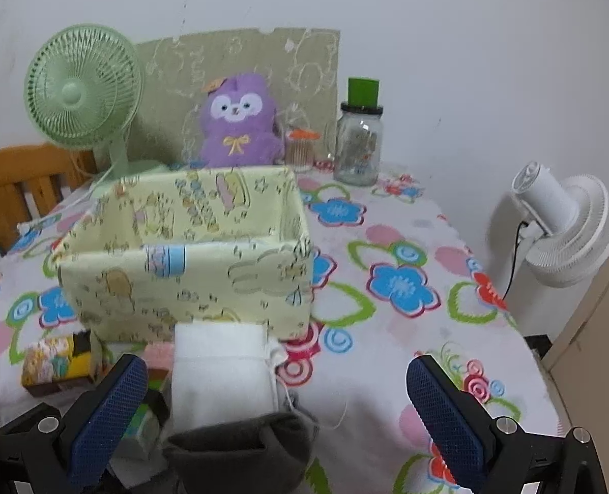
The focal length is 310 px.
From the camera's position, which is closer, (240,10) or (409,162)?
(240,10)

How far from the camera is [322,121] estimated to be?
608 mm

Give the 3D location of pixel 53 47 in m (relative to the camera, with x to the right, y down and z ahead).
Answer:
(-0.367, -0.318, 0.284)

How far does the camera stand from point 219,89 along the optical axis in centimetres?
51.4

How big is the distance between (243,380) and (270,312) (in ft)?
0.187

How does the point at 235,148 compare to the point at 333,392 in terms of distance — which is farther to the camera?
the point at 235,148

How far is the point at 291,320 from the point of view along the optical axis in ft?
0.763

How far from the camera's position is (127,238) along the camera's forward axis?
307 mm

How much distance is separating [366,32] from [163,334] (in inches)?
24.21

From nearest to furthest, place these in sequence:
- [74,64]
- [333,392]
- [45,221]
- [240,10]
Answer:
[333,392]
[74,64]
[45,221]
[240,10]

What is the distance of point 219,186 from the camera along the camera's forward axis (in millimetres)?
317

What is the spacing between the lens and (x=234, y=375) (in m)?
0.185

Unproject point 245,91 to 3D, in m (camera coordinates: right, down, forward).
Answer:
(-0.102, -0.287, 0.516)

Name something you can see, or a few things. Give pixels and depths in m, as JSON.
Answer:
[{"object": "grey cloth", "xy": [238, 454], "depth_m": 0.119}, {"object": "worktop", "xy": [391, 347], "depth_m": 0.250}, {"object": "yellow box", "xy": [187, 271], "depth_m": 0.191}]

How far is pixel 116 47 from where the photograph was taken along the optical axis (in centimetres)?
32.8

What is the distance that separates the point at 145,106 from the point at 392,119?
524 mm

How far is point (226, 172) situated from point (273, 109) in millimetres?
276

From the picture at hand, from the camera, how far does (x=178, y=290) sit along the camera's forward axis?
7.85 inches
